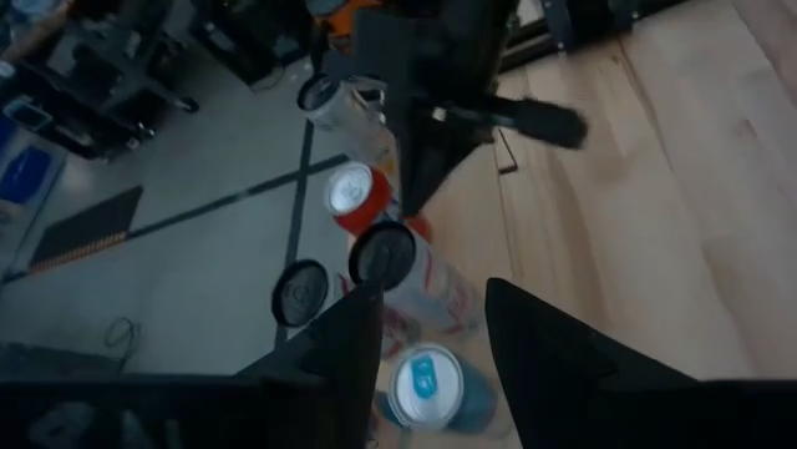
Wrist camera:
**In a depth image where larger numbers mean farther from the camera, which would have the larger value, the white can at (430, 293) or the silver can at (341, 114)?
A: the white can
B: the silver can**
B

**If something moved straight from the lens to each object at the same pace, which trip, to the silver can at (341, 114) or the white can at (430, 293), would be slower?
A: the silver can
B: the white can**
A

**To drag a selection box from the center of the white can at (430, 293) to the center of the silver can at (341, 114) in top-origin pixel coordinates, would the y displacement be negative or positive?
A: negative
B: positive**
A

